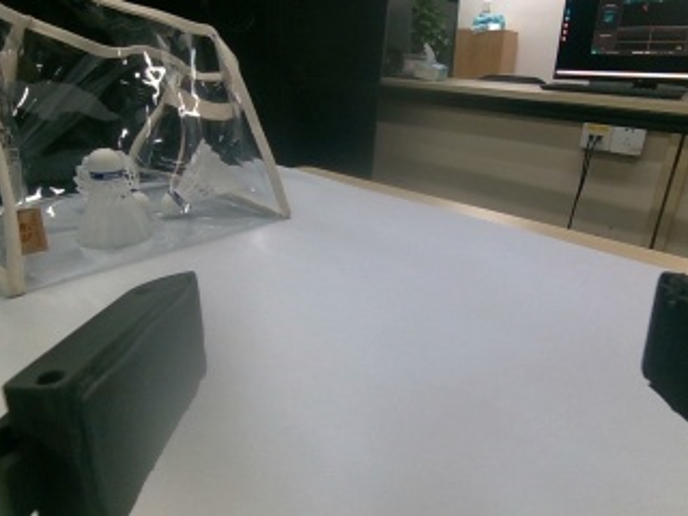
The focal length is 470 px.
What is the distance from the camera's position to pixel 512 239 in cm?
43.9

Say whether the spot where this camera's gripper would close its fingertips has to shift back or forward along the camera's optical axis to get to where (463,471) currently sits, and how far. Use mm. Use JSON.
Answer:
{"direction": "forward", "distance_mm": 85}

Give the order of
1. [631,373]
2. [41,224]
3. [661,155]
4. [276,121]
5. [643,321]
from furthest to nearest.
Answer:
[276,121] → [661,155] → [41,224] → [643,321] → [631,373]

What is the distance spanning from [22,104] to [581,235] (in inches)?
20.20

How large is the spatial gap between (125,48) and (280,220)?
0.200m

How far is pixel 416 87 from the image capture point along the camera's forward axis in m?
1.364

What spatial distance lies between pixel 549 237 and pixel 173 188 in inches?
14.10

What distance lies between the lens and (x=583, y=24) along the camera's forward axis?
4.193 feet

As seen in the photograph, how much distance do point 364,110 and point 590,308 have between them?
107.3 centimetres

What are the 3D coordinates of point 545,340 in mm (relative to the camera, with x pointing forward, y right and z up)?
(285, 127, -52)

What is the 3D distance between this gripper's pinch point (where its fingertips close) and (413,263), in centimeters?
28.6

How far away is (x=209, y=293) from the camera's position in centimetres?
34.6

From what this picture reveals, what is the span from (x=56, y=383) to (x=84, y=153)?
0.376 metres

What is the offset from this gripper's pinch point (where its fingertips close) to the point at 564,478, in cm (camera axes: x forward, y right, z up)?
(8.0, 7.6, -8.7)

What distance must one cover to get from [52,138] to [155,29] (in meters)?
0.129

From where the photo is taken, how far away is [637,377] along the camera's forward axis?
0.251 meters

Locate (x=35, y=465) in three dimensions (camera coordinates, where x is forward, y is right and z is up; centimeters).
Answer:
(5.6, -3.5, -2.4)

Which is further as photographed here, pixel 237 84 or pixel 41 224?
pixel 237 84

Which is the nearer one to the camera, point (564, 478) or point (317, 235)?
point (564, 478)

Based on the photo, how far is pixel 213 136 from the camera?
45.5 cm

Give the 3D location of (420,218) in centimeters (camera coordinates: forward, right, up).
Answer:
(49.5, 8.2, 4.2)

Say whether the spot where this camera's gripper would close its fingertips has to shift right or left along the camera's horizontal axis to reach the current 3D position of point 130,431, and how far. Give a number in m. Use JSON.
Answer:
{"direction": "left", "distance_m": 0.046}

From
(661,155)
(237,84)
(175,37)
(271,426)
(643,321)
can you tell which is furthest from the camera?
(661,155)

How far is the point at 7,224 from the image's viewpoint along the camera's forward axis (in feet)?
1.081

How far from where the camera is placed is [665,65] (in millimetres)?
1183

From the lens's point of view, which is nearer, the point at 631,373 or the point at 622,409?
the point at 622,409

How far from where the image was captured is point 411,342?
0.286m
